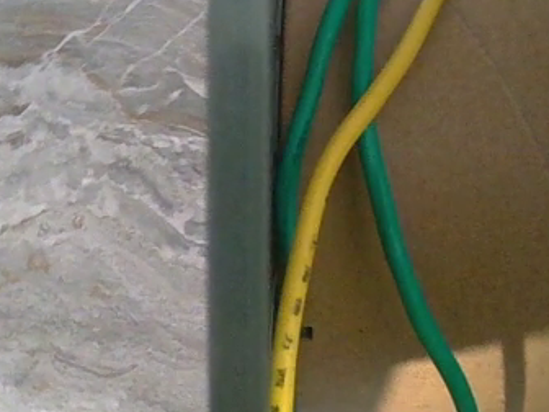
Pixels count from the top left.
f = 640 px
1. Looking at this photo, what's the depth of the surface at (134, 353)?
Estimated at 36.1 cm.
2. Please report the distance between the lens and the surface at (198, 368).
About 35.9 cm from the camera.
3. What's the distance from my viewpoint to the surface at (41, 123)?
That's 41.7 cm.
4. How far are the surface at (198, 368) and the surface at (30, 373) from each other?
Straight line: 9.7 cm.
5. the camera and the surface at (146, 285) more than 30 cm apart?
Yes.
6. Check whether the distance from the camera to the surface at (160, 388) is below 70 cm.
Yes.
